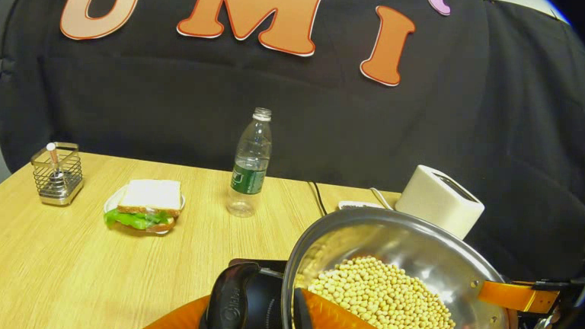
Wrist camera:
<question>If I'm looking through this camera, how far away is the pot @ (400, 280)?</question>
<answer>22.9 centimetres</answer>
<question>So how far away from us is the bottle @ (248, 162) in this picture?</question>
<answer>42.5 centimetres</answer>
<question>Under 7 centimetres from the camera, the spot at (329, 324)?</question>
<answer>no</answer>
